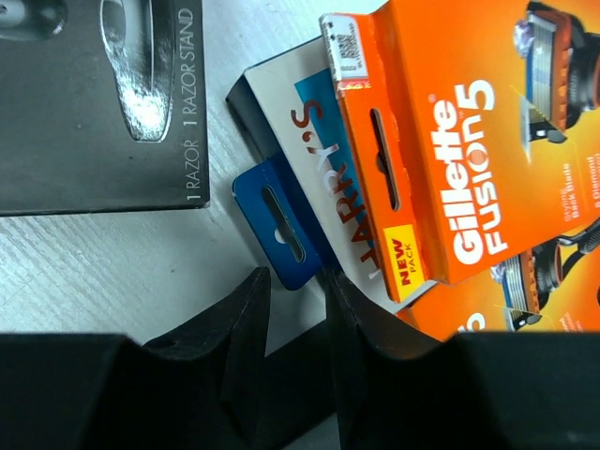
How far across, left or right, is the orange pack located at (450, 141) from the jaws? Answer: It comes to 5.5 cm to the right.
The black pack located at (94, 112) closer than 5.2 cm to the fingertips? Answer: Nope
